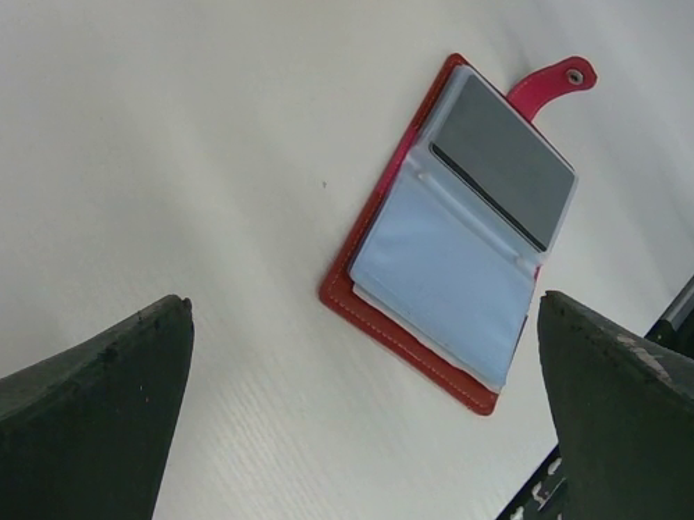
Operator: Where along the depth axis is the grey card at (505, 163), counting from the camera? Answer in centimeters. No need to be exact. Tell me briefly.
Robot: The distance between the lens and the grey card at (505, 163) is 30 centimeters.
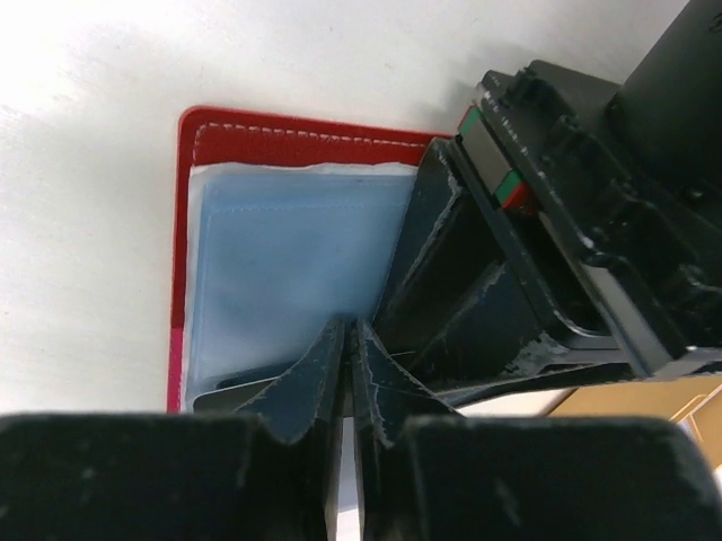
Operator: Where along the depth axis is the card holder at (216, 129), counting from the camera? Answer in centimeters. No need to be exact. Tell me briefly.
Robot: The distance between the lens and the card holder at (216, 129) is 11 centimeters.
